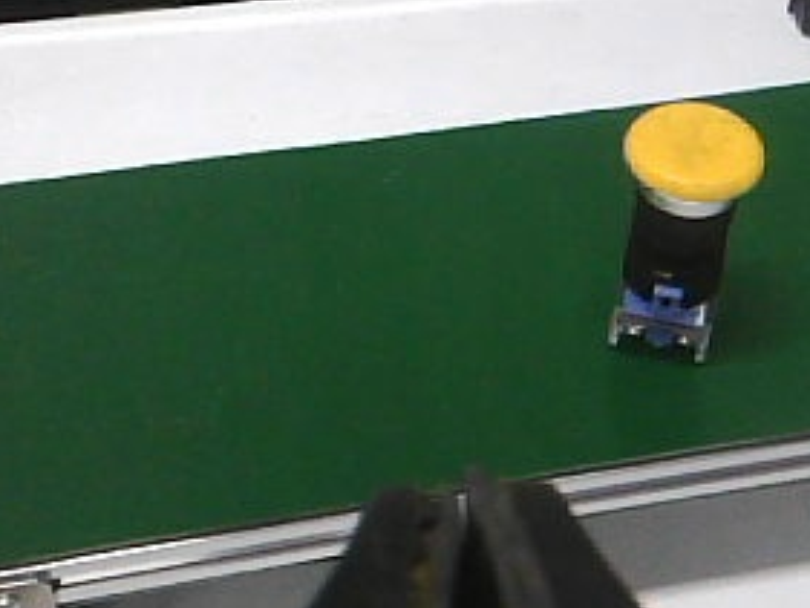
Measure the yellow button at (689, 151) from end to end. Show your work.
True span ≈ 3.4 cm
Endpoints: (626, 151), (762, 151)
Span in the image = 762 − 626 = 136 px
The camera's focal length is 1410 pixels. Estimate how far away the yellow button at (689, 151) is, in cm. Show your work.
Depth = focal length × true span ÷ span in the image = 1410 × 3.4 ÷ 136 = 35.2 cm
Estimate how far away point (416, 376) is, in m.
0.420
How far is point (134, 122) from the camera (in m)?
0.595
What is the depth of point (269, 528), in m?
0.385
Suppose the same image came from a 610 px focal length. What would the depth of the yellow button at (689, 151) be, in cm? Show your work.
Depth = focal length × true span ÷ span in the image = 610 × 3.4 ÷ 136 = 15.2 cm
